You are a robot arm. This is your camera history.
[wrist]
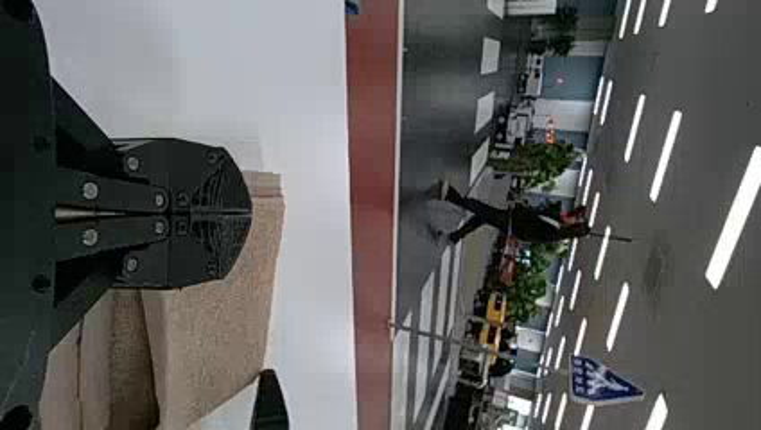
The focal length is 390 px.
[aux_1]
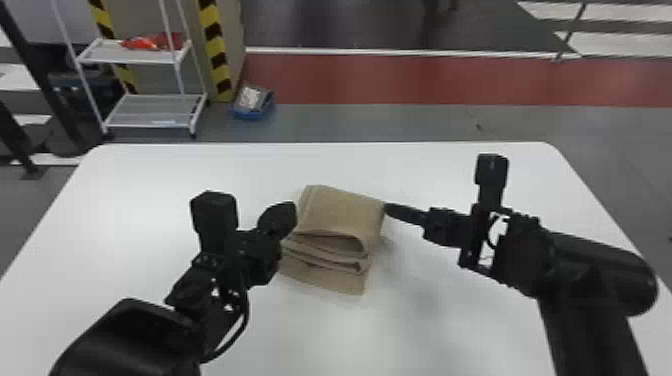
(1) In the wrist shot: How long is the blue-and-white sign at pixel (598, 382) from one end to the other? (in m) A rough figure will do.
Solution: The length of the blue-and-white sign at pixel (598, 382) is about 0.5 metres.
